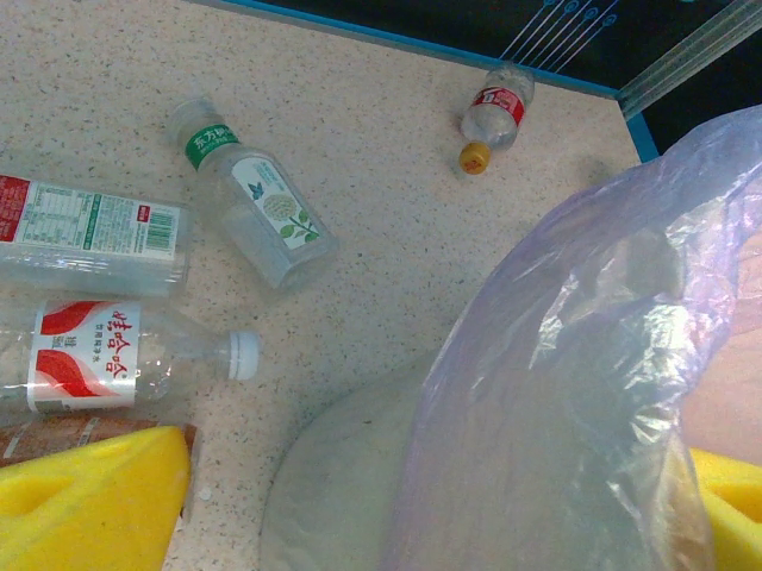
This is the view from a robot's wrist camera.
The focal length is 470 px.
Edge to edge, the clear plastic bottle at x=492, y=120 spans 5.7 centimetres.
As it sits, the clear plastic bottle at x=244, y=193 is 6.6 centimetres tall.
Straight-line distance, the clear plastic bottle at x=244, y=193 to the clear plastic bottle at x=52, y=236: 11.5 centimetres.
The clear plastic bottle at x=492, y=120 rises 6.3 centimetres from the tabletop.
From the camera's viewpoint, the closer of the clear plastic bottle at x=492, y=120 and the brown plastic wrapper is the brown plastic wrapper.
